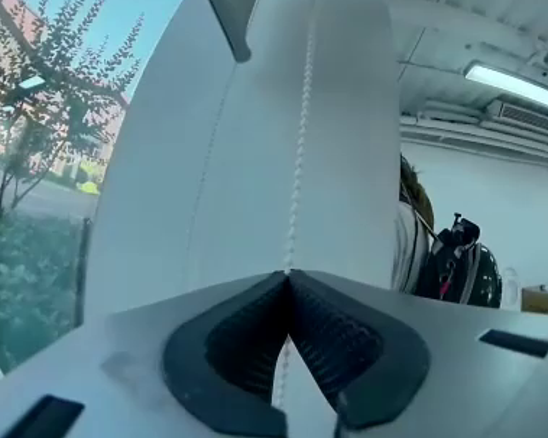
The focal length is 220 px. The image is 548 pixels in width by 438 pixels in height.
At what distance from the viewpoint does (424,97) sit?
1860 millimetres

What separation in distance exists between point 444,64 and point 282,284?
7.756ft

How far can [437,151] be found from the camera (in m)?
2.223

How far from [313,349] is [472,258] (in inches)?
24.85

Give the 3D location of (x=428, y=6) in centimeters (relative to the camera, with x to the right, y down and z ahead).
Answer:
(103.4, -131.7, 79.4)

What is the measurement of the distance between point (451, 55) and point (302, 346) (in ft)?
7.582

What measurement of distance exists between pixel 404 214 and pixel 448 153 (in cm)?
254.8

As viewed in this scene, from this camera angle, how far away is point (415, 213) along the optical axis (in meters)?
0.576

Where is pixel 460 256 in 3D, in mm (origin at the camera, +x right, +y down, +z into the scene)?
(488, 125, 486)

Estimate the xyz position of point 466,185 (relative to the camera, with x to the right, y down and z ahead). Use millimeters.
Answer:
(2313, -280, 2104)

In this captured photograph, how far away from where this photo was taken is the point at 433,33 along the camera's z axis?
104.8cm

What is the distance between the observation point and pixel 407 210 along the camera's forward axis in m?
0.569

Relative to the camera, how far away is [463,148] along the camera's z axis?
210.1cm

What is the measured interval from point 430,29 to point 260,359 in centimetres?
208.6

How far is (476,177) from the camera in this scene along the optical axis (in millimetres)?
2083

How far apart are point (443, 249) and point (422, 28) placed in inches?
67.08

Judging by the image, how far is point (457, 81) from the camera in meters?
1.452

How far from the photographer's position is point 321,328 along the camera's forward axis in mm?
87
